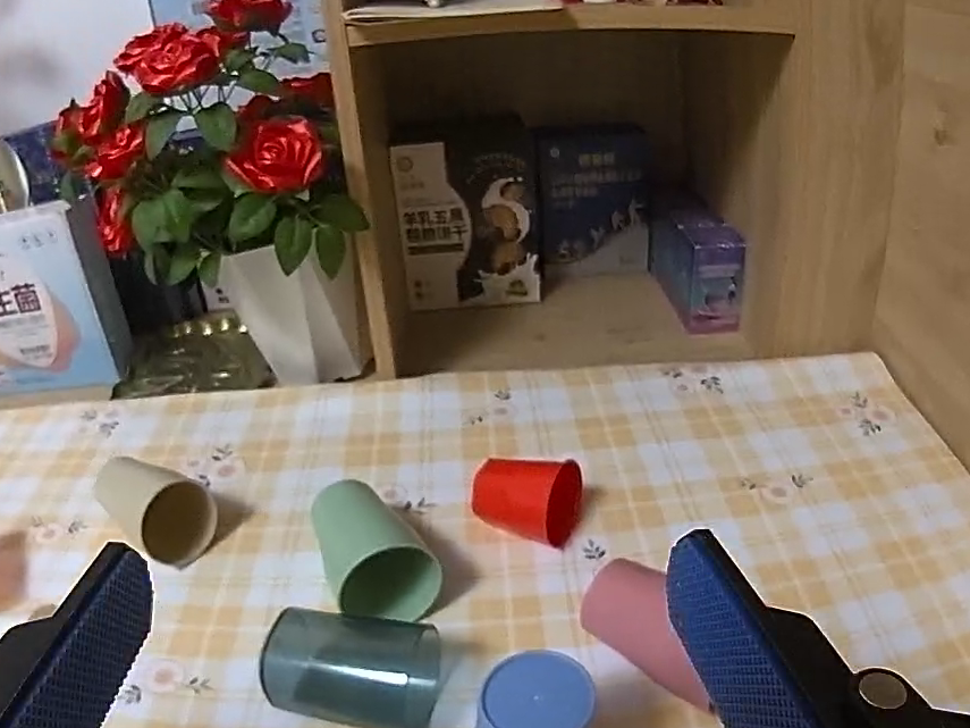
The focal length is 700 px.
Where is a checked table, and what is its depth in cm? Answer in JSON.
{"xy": [755, 429], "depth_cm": 58.0}
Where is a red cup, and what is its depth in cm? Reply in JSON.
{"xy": [526, 499], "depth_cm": 47.7}
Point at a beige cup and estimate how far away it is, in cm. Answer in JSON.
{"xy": [155, 508], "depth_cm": 53.0}
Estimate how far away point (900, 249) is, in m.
0.577
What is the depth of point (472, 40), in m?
0.859
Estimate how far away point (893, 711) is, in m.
0.063
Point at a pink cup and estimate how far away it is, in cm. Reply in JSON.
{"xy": [635, 624], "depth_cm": 36.9}
